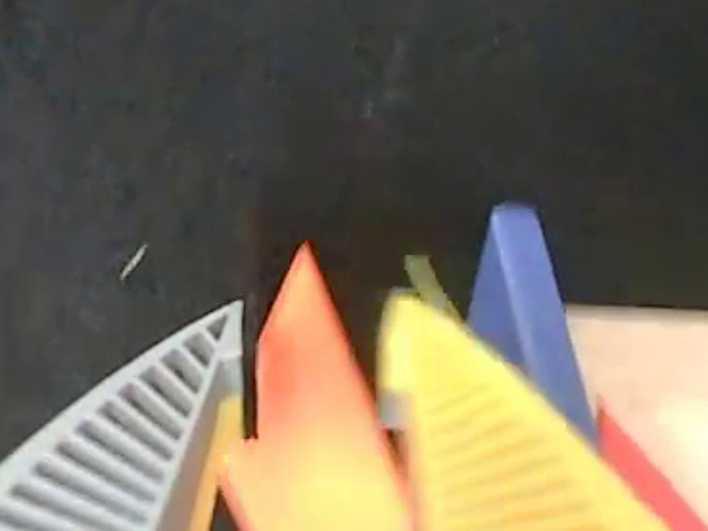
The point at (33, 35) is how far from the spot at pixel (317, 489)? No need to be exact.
I get 8cm.
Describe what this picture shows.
A close-up of several brightly coloured pieces between two ribbed gripper fingers, over a dark surface with a pale area at the right.
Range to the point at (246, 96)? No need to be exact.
It's roughly 12cm from the lens.
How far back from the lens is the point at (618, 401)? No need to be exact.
The camera is 14cm from the point at (618, 401).
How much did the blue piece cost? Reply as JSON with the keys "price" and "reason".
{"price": null, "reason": "The photo doesn't show what the blue piece cost, so I can't tell."}
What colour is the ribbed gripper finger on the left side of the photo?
Light grey
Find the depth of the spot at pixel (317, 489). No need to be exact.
The camera is 13cm from the spot at pixel (317, 489).
